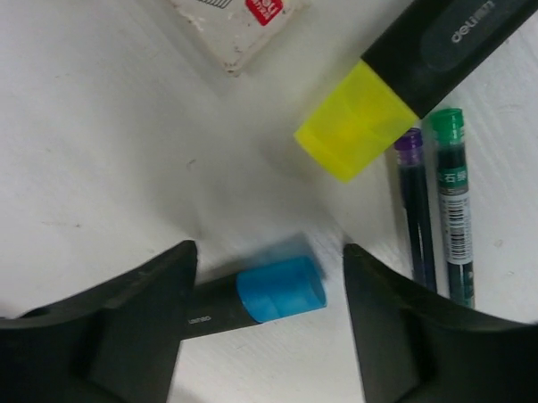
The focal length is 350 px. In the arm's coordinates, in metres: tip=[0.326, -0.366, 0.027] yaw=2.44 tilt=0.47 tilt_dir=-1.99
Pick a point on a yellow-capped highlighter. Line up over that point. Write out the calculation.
Yellow-capped highlighter: pixel (350, 132)
Going straight down, the gripper lands at: (269, 247)
Offset right in the picture: about 0.029 m
Offset up in the picture: about 0.055 m
Picture right, in the arm's axes = (cos(yaw), sin(yaw)) = (cos(2.44), sin(2.44)) = (-0.764, 0.645)
Picture up, in the arm's axes = (-sin(yaw), cos(yaw)) = (-0.645, -0.764)
Move = offset right * picture right + offset up * picture up = 0.029 * (-0.764, 0.645) + 0.055 * (-0.645, -0.764) = (-0.058, -0.023) m
Goal = tip + move = (0.326, -0.366) + (-0.058, -0.023) = (0.268, -0.389) m
Length of the move = sqrt((-0.058)^2 + (-0.023)^2) = 0.062 m
Already lined up (within 0.02 m)? 0.062 >= 0.02, so no
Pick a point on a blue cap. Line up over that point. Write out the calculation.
Blue cap: pixel (278, 290)
Going straight down, the gripper lands at: (269, 247)
Offset right in the picture: about 0.006 m
Offset up in the picture: about -0.012 m
Picture right, in the arm's axes = (cos(yaw), sin(yaw)) = (cos(2.44), sin(2.44)) = (-0.764, 0.645)
Picture up, in the arm's axes = (-sin(yaw), cos(yaw)) = (-0.645, -0.764)
Move = offset right * picture right + offset up * picture up = 0.006 * (-0.764, 0.645) + (-0.012) * (-0.645, -0.764) = (0.003, 0.013) m
Goal = tip + move = (0.326, -0.366) + (0.003, 0.013) = (0.329, -0.353) m
Length of the move = sqrt(0.003^2 + 0.013^2) = 0.013 m
Already lined up (within 0.02 m)? 0.013 < 0.02, so yes
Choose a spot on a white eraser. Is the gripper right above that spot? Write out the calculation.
White eraser: pixel (239, 17)
Going straight down, the gripper lands at: (269, 247)
Offset right in the picture: about -0.004 m
Offset up in the picture: about 0.087 m
Picture right, in the arm's axes = (cos(yaw), sin(yaw)) = (cos(2.44), sin(2.44)) = (-0.764, 0.645)
Picture up, in the arm's axes = (-sin(yaw), cos(yaw)) = (-0.645, -0.764)
Move = offset right * picture right + offset up * picture up = -0.004 * (-0.764, 0.645) + 0.087 * (-0.645, -0.764) = (-0.053, -0.069) m
Goal = tip + move = (0.326, -0.366) + (-0.053, -0.069) = (0.273, -0.435) m
Length of the move = sqrt((-0.053)^2 + (-0.069)^2) = 0.087 m
Lined up (within 0.02 m)? 0.087 >= 0.02, so no
